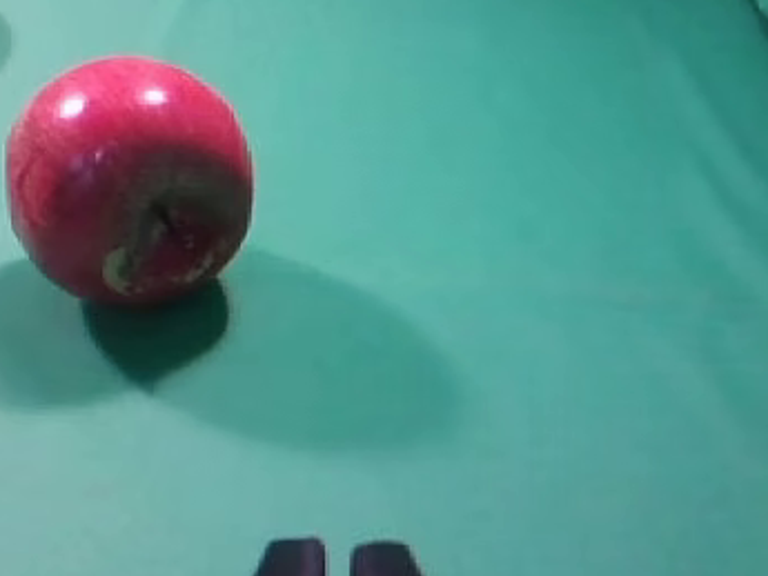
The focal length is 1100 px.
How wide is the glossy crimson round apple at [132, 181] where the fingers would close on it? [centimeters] About 8 cm
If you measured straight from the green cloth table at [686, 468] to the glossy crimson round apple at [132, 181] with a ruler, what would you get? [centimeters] About 19 cm
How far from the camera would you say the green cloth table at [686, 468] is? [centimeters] About 33 cm
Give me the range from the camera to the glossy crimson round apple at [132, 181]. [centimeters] About 33 cm
